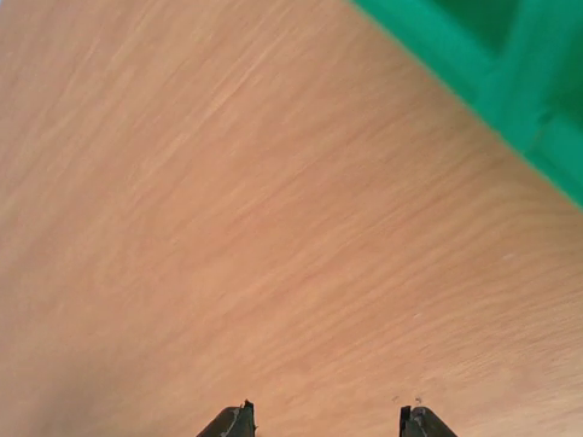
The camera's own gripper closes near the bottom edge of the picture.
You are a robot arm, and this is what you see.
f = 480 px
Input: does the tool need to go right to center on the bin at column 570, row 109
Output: yes
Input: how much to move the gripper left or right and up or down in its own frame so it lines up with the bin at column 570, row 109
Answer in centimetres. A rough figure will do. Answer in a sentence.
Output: It's 9 centimetres right and 5 centimetres up in the gripper's frame.
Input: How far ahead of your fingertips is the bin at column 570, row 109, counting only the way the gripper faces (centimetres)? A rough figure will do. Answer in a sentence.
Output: Counting only the direction the gripper points, the bin at column 570, row 109 is ahead of the jaw tips by 11 centimetres.
